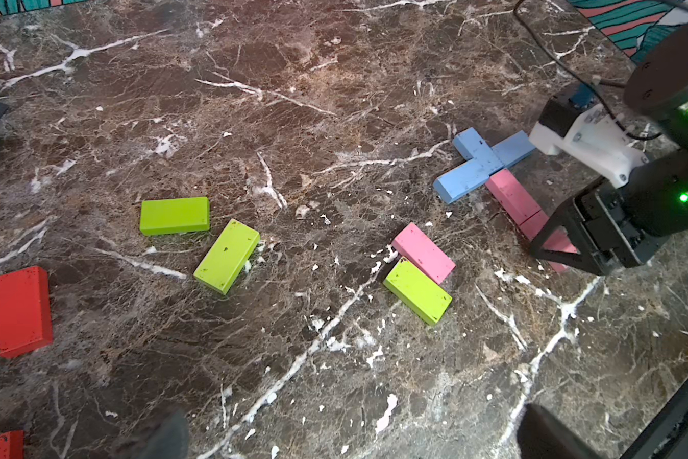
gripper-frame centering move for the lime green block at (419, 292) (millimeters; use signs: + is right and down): +64, +108
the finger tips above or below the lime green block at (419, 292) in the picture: below
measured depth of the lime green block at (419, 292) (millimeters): 324
